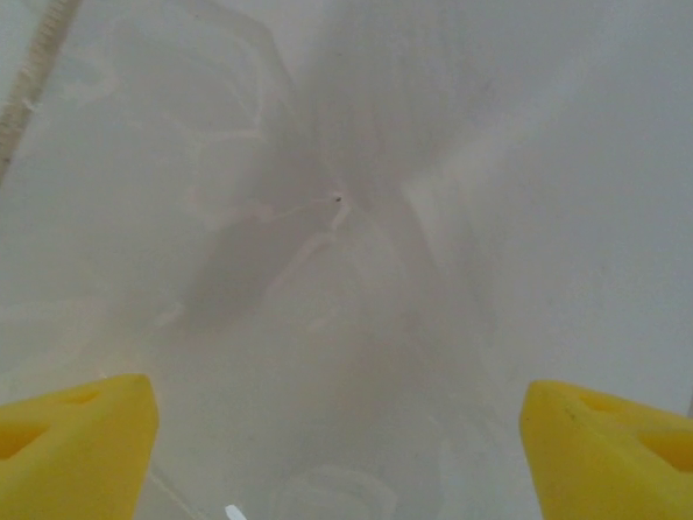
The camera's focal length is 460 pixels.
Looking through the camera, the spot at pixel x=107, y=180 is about 98 millimetres away.
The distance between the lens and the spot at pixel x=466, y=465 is 128 millimetres.
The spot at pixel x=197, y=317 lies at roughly 104 millimetres from the camera.
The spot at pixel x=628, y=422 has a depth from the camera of 72 millimetres.
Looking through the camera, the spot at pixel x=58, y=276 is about 94 millimetres away.
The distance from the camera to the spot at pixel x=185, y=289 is 103 millimetres.
